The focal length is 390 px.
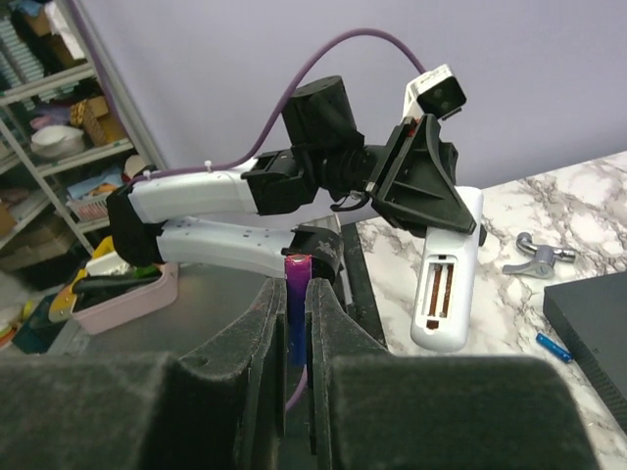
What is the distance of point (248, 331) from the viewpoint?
0.091m

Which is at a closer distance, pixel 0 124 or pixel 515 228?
pixel 515 228

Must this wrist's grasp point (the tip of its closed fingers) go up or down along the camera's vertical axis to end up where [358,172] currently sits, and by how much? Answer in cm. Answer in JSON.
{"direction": "up", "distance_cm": 8.6}

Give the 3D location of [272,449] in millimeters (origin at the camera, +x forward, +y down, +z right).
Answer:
(69, 39, -8)

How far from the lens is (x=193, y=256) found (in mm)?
552

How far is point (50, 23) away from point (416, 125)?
2.336m

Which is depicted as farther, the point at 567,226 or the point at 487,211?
the point at 487,211

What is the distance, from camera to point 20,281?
2449 mm

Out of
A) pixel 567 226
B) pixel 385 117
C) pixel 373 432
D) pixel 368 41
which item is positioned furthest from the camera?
pixel 385 117

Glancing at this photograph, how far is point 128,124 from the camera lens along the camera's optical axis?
0.688 m

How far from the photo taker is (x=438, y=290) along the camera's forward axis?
0.310m

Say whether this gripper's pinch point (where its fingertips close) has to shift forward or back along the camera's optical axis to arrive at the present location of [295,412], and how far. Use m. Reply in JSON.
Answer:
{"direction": "back", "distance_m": 0.098}

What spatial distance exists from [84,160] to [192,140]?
5.787 ft

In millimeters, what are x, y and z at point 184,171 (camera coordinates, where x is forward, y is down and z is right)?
(501, -85, -172)

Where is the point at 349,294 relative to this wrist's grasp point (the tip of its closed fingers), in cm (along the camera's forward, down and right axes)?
(48.7, 7.5, 6.1)

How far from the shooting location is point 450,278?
308mm

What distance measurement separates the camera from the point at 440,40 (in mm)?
667

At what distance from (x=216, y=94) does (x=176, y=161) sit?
6.06 inches

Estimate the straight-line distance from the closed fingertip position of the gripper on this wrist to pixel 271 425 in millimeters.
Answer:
90

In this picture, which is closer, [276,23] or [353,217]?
[276,23]

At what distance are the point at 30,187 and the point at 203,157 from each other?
225.1cm

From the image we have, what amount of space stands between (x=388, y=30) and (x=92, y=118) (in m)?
1.988

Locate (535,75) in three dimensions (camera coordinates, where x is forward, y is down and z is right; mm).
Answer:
(708, -300, 408)

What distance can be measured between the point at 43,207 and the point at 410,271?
2.451 metres

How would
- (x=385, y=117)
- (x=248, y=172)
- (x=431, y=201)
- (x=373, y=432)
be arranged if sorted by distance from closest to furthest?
(x=373, y=432)
(x=431, y=201)
(x=248, y=172)
(x=385, y=117)

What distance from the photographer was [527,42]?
67.7 cm

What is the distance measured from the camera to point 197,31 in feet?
2.073
